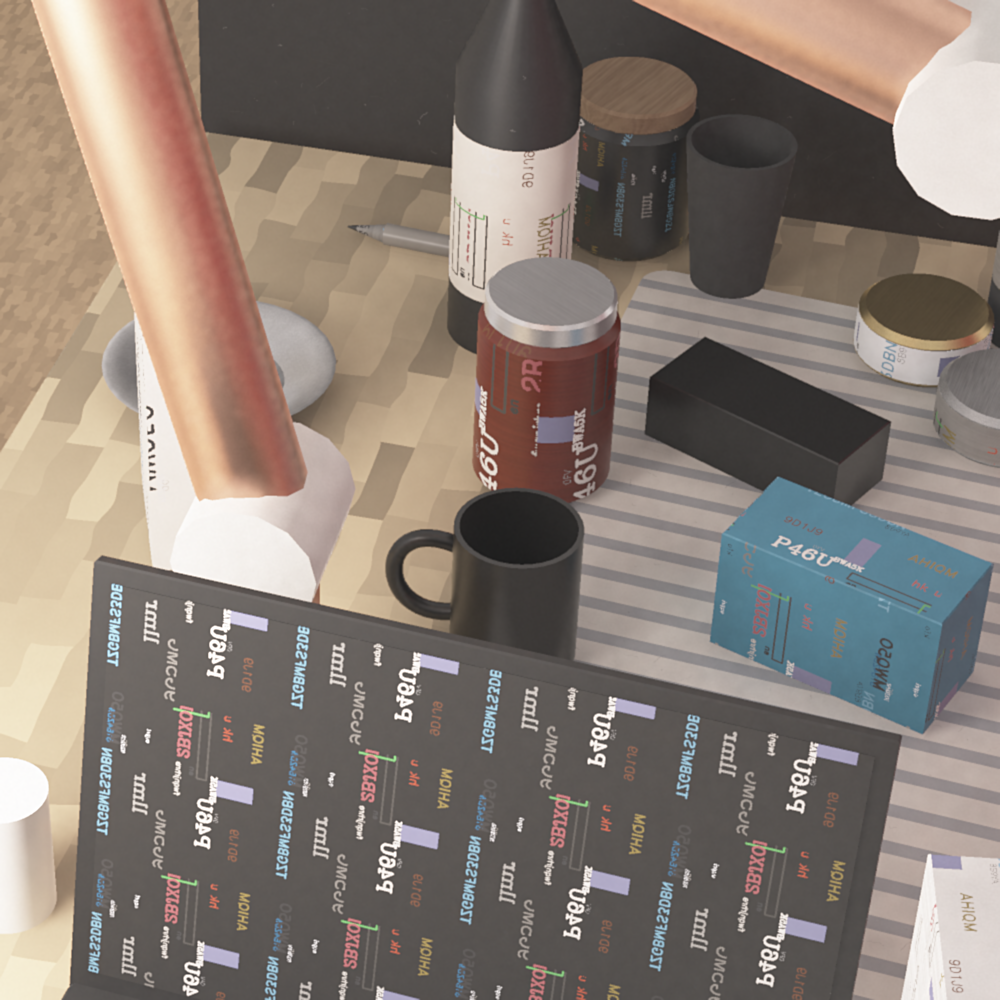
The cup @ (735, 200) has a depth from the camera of 1.8 metres.
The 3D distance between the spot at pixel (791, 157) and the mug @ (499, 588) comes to 0.4 metres.
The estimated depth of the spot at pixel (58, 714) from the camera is 1.5 metres.
